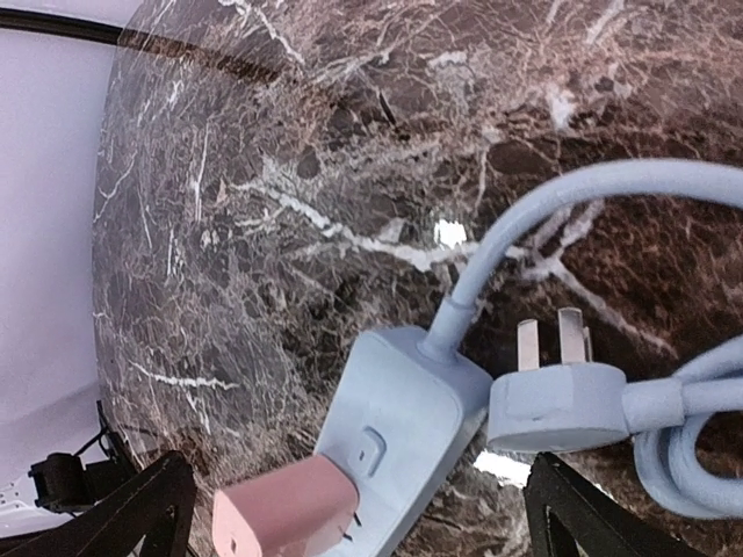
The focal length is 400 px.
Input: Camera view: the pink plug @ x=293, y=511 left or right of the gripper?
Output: left
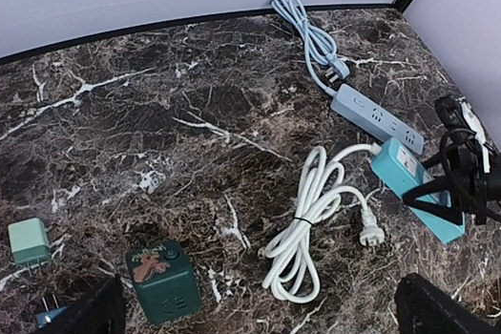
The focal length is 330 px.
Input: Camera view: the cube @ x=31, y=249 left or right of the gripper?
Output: left
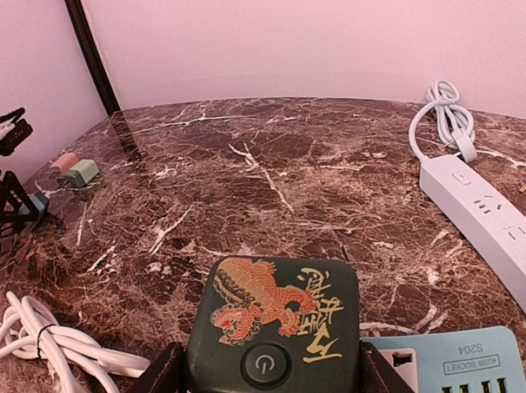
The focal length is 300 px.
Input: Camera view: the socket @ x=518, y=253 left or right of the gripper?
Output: right
